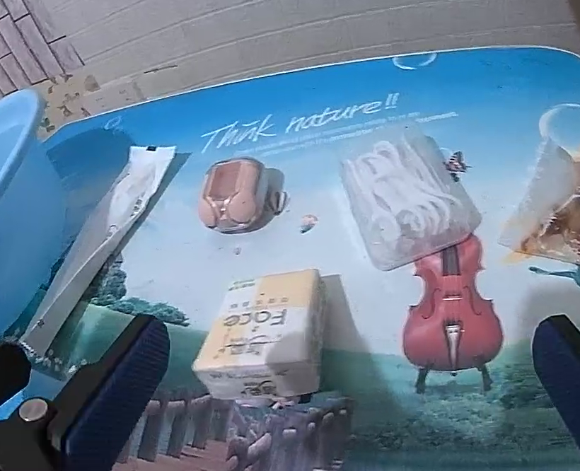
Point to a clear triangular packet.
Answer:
(575,206)

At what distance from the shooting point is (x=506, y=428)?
152mm

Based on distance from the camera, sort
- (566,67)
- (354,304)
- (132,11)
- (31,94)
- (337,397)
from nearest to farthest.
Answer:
(337,397) < (354,304) < (566,67) < (31,94) < (132,11)

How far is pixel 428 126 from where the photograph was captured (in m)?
0.267

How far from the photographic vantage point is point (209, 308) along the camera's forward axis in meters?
0.241

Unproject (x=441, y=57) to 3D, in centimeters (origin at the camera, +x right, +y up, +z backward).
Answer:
(11.8, 14.0, -30.6)

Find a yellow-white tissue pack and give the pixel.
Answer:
(264,334)

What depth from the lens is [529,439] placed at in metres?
0.145

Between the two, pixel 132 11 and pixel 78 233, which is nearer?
pixel 78 233

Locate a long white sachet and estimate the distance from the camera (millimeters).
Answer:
[95, 242], 292 millimeters

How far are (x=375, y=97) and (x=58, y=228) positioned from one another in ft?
0.886

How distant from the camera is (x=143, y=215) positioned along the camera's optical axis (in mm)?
311

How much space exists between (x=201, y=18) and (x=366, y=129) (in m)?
0.646

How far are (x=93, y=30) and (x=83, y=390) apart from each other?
0.971 metres

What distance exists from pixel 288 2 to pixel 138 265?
63.4cm

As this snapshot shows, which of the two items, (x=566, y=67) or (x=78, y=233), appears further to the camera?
(x=78, y=233)

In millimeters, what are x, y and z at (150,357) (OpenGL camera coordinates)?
(-36, -31, -103)

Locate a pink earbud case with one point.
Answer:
[233, 196]

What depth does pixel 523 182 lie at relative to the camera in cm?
21.6

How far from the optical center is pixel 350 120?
0.296 meters

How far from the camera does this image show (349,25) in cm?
73.8
